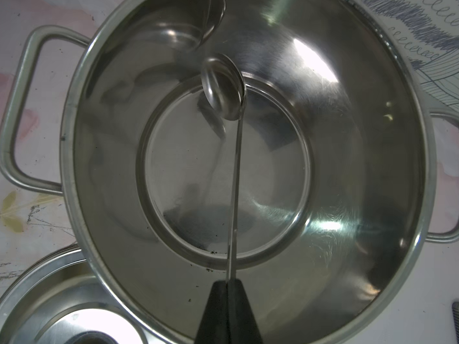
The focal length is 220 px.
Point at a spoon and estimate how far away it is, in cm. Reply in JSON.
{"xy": [224, 88], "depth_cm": 23.6}
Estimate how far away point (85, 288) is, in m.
0.272
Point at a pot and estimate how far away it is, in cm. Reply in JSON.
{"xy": [347, 100], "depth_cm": 22.9}
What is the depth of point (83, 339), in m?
0.258
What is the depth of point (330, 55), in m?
0.215
